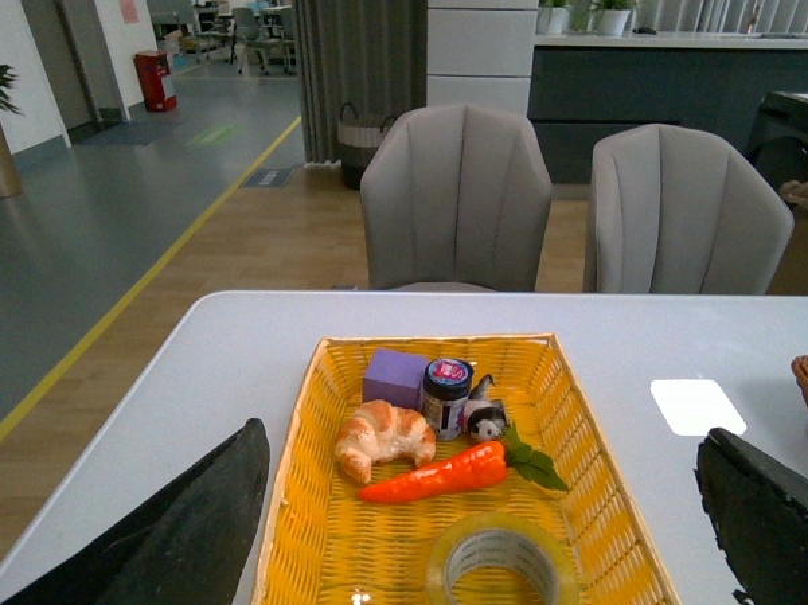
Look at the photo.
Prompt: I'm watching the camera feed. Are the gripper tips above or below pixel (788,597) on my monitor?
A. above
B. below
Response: A

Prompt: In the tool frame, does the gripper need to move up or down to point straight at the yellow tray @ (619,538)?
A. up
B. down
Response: B

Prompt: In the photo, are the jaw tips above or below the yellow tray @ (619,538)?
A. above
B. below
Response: A

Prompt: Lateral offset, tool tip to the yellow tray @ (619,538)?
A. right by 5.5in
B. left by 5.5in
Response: A

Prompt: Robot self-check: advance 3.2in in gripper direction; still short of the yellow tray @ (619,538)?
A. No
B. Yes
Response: B

